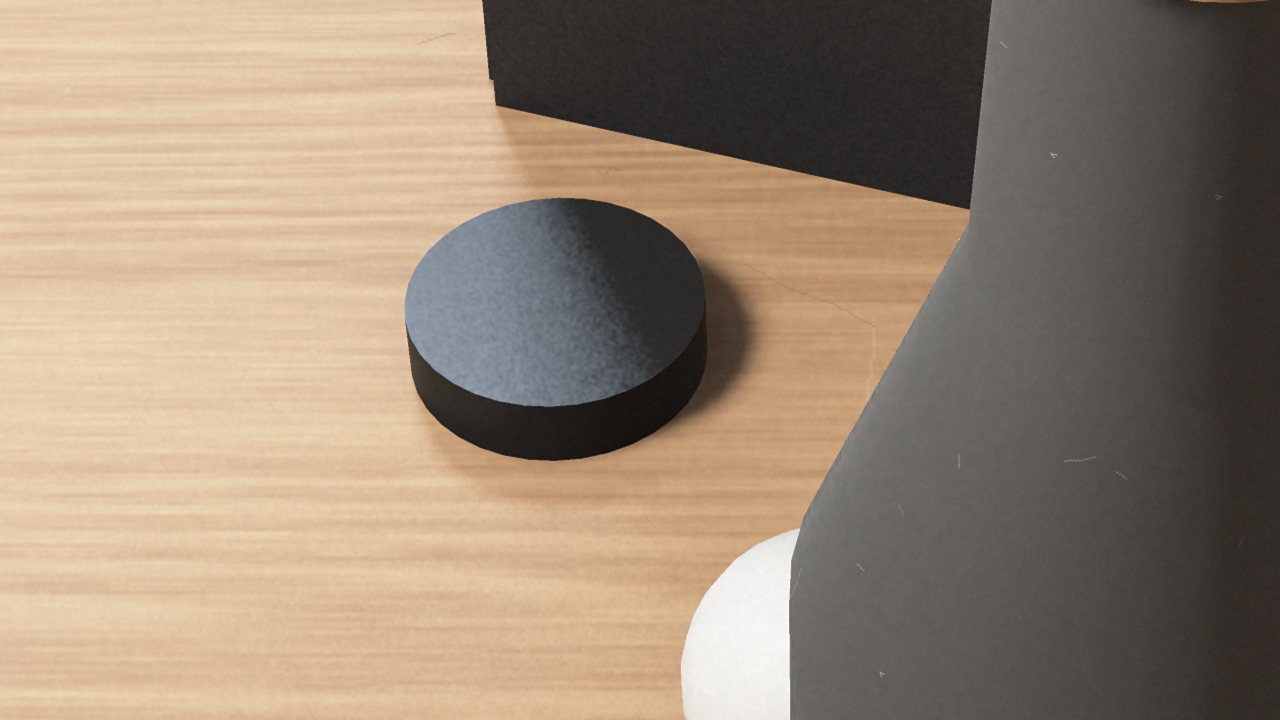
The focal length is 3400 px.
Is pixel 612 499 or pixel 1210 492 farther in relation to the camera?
pixel 612 499

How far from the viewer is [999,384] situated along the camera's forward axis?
25.8 cm

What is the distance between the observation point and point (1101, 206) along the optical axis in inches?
9.48

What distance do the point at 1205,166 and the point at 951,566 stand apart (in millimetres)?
45

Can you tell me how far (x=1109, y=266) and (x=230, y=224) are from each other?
30.5cm

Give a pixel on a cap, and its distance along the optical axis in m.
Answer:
(556, 328), 0.497 m

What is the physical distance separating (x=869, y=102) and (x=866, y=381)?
0.152 feet

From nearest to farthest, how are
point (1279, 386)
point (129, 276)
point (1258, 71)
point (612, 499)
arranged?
1. point (1258, 71)
2. point (1279, 386)
3. point (612, 499)
4. point (129, 276)

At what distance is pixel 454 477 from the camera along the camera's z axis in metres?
0.492

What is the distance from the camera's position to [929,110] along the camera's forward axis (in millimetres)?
518

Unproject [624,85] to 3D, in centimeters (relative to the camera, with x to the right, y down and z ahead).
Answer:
(-0.2, -4.3, 53.7)

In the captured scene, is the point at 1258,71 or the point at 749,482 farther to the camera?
the point at 749,482

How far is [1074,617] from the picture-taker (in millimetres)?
260

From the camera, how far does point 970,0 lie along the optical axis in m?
0.500

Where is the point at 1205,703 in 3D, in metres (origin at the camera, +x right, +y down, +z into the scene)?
(0.043, 0.026, 0.261)

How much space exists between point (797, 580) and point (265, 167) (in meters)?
0.268

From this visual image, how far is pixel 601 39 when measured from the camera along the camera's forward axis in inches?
20.96

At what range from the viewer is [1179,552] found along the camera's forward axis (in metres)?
0.256
